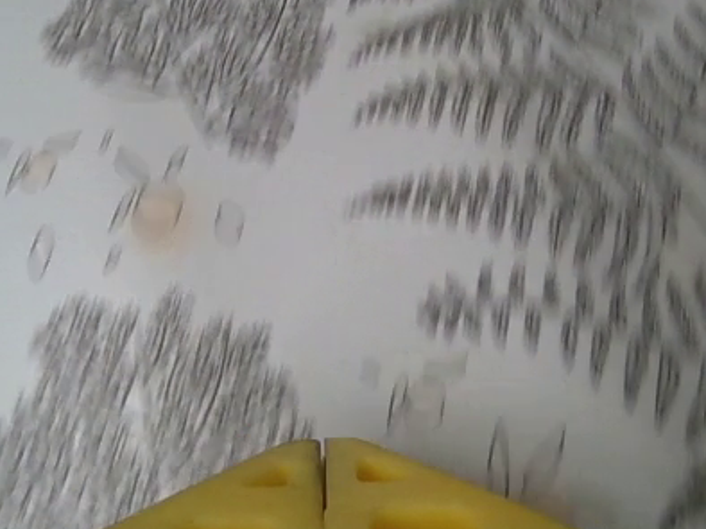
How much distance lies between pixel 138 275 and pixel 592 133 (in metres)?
0.083

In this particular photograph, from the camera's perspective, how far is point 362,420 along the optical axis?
0.366 feet

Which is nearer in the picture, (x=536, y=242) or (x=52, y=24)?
(x=536, y=242)

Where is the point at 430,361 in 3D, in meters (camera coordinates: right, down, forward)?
(0.012, 0.015, 0.113)

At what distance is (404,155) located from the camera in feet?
0.408

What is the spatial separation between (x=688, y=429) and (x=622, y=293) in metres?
0.022

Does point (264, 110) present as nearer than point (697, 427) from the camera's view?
No

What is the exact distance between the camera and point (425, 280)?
117 mm

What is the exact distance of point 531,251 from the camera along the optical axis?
118 millimetres

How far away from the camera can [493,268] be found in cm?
11.7

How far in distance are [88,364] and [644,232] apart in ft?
0.311

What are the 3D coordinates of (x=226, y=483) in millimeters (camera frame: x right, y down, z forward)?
(-14, 24, 79)

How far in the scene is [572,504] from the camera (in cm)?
10.6

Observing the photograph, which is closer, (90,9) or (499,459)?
(499,459)

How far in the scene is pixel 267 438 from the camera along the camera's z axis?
4.39 inches

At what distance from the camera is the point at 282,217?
12.2 centimetres

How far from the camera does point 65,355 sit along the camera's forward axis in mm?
117

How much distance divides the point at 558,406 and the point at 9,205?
0.335ft

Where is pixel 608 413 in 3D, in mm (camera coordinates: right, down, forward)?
(38, 22, 110)

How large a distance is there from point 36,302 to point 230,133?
0.046 m
